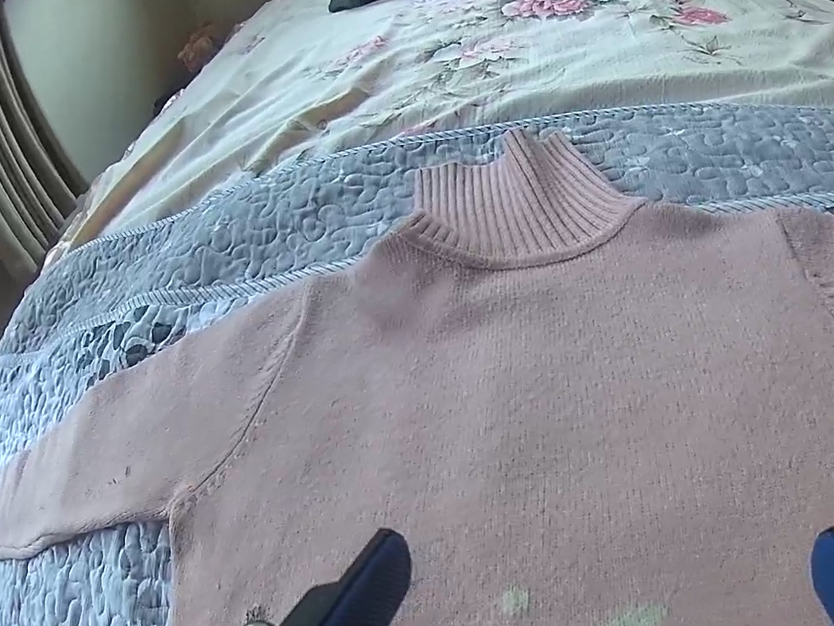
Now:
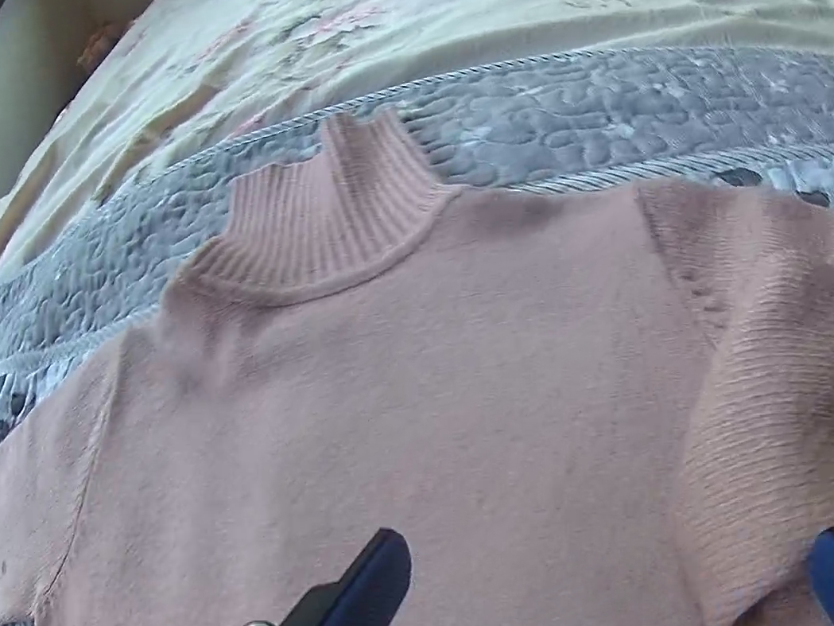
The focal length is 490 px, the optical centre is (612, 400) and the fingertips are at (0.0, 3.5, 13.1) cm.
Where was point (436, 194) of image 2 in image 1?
[621, 202]
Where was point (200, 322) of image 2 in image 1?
[413, 272]
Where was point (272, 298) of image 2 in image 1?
[483, 262]
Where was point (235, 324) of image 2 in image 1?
[450, 278]
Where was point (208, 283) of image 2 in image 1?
[425, 242]
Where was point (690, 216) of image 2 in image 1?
[813, 234]
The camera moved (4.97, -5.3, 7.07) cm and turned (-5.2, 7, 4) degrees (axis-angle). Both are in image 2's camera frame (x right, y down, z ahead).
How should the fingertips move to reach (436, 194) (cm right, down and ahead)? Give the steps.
In image 1: (621, 202)
Lens distortion: too large to triangulate
Estimated depth ≈ 22.5 cm
Right of the camera ≈ -9.1 cm
Down from the camera ≈ -10.6 cm
From the fingertips = (right, down, depth) - fingertips = (-9.1, -10.6, 22.5) - (0.0, 3.5, 13.1) = (-9.1, -14.1, 9.4) cm
Between the fingers? no
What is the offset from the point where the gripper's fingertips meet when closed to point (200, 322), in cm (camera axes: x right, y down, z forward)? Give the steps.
In image 1: (413, 272)
Lens distortion: too large to triangulate
Estimated depth ≈ 18.8 cm
Right of the camera ≈ -21.8 cm
Down from the camera ≈ -4.1 cm
From the fingertips = (right, down, depth) - fingertips = (-21.8, -4.1, 18.8) - (0.0, 3.5, 13.1) = (-21.8, -7.6, 5.7) cm
Between the fingers? no
